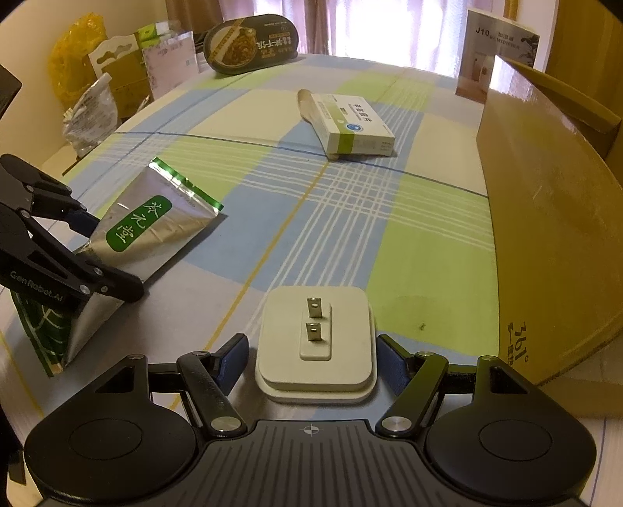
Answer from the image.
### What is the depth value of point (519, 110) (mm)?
approx. 159 mm

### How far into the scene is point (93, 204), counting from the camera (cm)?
approx. 27.1 cm

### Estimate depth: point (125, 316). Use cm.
approx. 18.4 cm

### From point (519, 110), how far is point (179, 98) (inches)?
approx. 21.4 in

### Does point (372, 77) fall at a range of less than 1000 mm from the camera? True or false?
true

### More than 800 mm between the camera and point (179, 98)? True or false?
false

